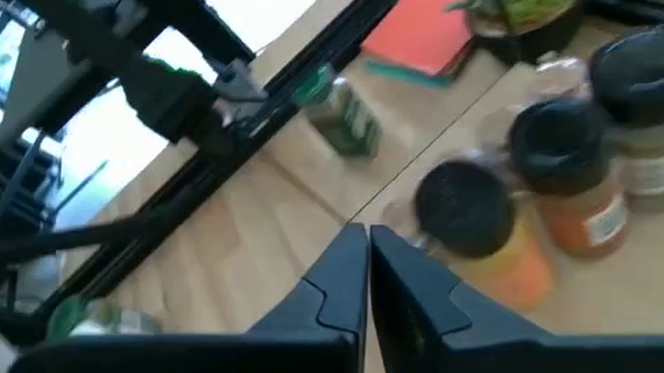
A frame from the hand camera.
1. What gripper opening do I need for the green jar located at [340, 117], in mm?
Best guess: 51 millimetres.
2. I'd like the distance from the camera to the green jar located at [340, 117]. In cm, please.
About 42.0 centimetres from the camera.
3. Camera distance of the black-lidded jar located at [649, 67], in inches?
Its depth is about 7.6 inches.
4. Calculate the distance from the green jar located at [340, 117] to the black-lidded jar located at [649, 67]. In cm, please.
It comes to 26.1 centimetres.
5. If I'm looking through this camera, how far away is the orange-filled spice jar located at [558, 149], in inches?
I'd estimate 7.8 inches.
